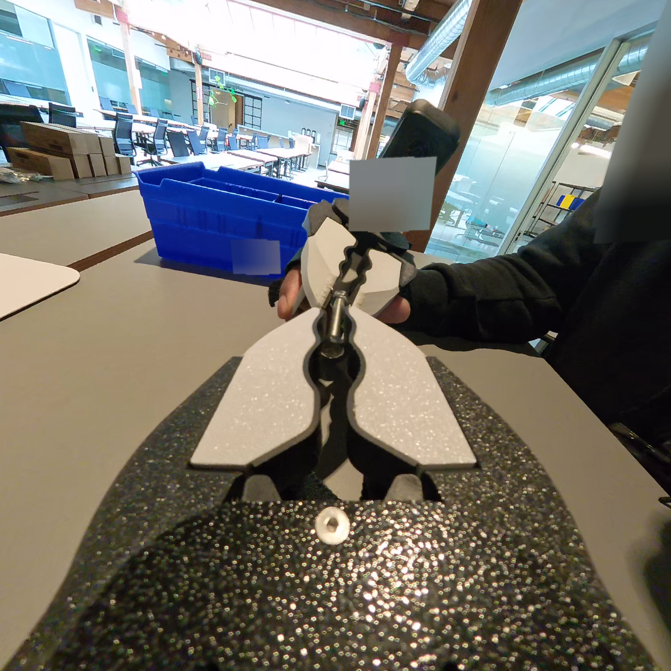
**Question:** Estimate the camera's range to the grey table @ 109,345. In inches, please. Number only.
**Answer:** 9.2

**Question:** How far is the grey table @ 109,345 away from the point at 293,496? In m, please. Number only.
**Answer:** 0.197

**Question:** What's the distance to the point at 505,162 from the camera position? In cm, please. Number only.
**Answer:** 322.3

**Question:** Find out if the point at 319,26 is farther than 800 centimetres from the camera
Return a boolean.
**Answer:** false

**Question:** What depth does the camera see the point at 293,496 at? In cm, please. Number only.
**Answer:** 16.7

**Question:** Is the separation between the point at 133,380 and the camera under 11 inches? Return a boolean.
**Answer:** true

